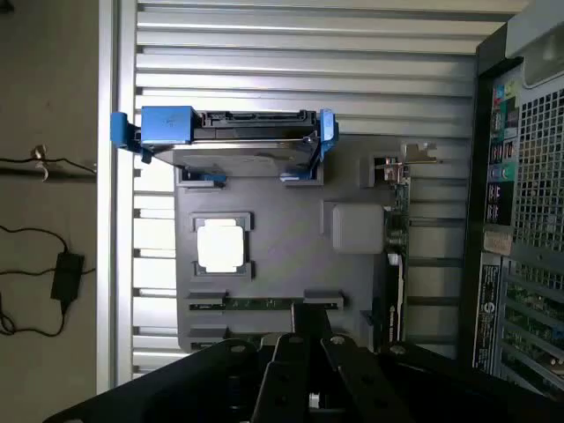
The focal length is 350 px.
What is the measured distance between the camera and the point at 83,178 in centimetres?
63.3

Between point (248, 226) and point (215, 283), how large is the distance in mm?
65

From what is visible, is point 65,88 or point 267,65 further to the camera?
point 65,88

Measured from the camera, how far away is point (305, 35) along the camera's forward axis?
33.4cm

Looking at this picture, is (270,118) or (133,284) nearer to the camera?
(270,118)

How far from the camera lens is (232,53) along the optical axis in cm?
33.7

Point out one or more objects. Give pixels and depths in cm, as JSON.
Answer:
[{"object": "grey plastic holder", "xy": [282, 263], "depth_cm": 33.3}, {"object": "thin green ram stick", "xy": [256, 302], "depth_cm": 33.2}]

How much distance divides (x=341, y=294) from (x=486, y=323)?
13.7 centimetres

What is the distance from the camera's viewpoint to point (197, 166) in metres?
0.26

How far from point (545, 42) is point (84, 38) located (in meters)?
1.38

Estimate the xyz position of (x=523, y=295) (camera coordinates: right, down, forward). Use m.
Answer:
(0.203, 0.067, 0.287)

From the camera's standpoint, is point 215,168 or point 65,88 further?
point 65,88

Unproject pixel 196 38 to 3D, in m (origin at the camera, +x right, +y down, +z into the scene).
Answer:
(-0.083, -0.174, 0.337)

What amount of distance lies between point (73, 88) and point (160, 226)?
1.14 m

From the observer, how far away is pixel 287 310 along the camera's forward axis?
33.5cm

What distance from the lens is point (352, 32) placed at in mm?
333

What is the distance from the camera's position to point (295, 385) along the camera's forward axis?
0.08 metres

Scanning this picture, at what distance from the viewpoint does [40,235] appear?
1.23 metres
